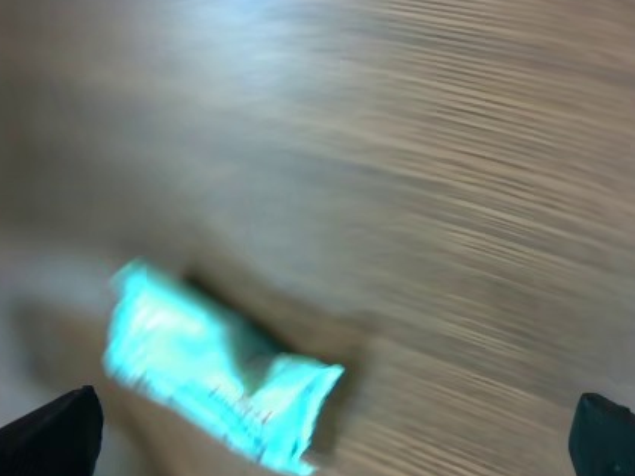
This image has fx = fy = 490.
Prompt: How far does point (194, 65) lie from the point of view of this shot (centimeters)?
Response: About 22.8 cm from the camera.

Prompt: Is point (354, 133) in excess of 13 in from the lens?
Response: No

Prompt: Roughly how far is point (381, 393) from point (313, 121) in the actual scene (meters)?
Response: Somewhere around 0.135 m.

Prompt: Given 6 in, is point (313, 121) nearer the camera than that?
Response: No

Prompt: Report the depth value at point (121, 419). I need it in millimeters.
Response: Point (121, 419) sits about 311 mm away.

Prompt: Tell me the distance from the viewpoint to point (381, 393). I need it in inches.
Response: I'd estimate 9.5 in.

